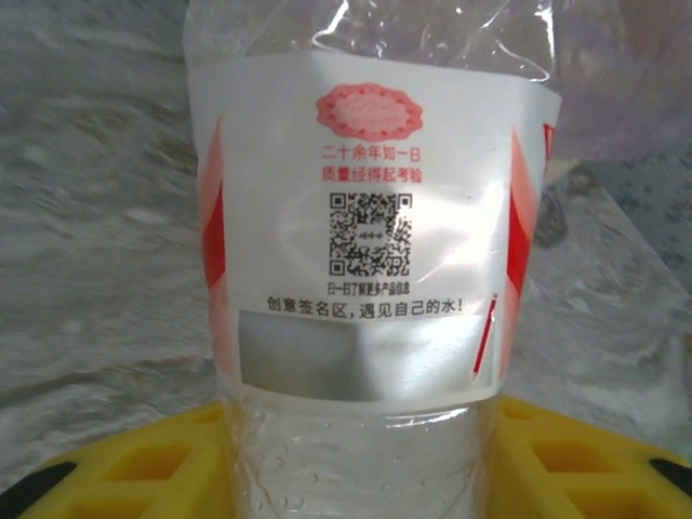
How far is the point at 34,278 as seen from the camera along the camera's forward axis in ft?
1.067

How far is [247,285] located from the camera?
0.213 ft

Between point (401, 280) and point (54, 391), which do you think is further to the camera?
point (54, 391)

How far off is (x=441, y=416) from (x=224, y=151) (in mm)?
53

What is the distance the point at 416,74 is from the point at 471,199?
0.020 metres

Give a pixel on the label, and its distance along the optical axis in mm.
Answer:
(367, 270), 61 mm

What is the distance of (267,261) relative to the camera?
0.205ft

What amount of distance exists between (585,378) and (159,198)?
1.604ft

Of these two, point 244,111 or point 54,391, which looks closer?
point 244,111

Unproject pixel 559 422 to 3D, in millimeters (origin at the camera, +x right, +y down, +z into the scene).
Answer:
(37, 29, 74)

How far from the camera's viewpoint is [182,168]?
422 mm

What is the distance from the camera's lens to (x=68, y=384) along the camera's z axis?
0.983 ft

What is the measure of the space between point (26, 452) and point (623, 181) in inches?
34.32

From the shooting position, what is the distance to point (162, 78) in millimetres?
470

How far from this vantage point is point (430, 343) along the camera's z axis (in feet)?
0.213

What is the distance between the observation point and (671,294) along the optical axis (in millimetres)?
609

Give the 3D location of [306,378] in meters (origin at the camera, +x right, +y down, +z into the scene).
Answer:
(-0.007, 0.018, 0.063)

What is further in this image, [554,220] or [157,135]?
[554,220]
